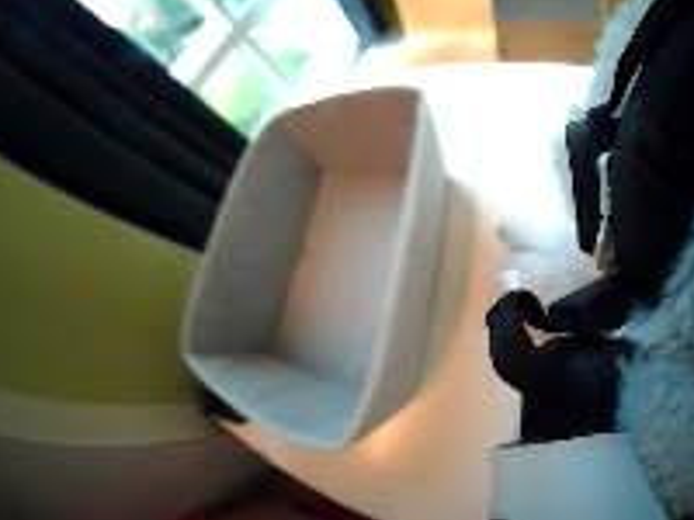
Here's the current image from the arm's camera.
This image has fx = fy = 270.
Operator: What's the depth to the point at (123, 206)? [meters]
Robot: Around 0.424 meters.
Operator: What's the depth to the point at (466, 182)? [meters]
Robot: Around 0.364 meters.
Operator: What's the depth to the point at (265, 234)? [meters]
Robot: Around 0.399 meters.
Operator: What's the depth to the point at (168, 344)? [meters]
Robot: Around 0.428 meters.
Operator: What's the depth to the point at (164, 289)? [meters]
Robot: Around 0.414 meters.
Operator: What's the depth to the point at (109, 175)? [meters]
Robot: Around 0.379 meters.
